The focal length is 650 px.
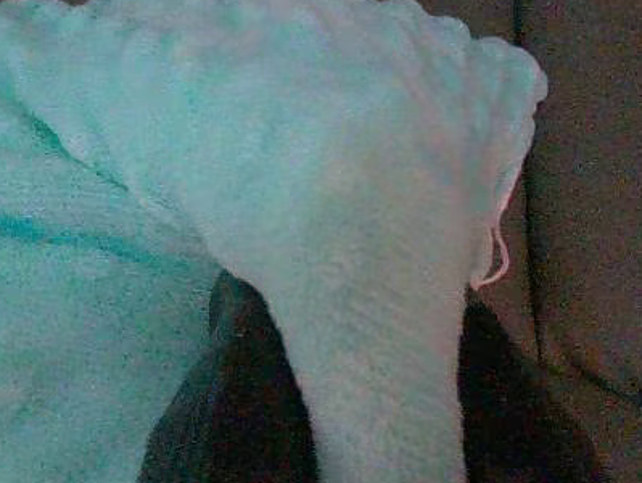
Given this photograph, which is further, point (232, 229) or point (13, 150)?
point (13, 150)

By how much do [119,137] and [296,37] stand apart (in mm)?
32

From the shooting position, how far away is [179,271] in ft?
0.352

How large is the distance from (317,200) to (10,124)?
74 millimetres

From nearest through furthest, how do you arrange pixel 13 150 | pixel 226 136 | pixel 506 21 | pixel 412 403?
pixel 412 403 → pixel 226 136 → pixel 13 150 → pixel 506 21

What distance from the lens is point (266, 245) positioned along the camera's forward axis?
7.0cm

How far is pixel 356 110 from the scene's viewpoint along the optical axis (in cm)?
7.5

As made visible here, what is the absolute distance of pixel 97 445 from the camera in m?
0.090

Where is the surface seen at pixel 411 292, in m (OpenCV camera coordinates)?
(0.009, 0.005, 0.065)

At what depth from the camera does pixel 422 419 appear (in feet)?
0.203

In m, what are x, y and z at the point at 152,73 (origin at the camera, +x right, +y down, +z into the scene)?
(-0.027, -0.027, 0.102)

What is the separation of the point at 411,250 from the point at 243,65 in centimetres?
4.3

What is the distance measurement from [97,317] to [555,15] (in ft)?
1.328

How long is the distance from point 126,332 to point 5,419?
21mm

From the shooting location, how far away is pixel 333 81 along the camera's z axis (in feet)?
0.274

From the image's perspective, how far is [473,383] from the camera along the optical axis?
6.4 centimetres

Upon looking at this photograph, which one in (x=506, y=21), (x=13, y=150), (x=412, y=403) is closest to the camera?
(x=412, y=403)

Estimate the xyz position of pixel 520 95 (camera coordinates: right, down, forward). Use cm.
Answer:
(4.0, -2.9, 13.1)

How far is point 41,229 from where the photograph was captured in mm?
106

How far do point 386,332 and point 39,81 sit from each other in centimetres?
8.5

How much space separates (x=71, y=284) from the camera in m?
0.103

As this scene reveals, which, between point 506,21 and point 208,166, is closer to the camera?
point 208,166

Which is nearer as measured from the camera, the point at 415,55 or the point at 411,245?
the point at 411,245
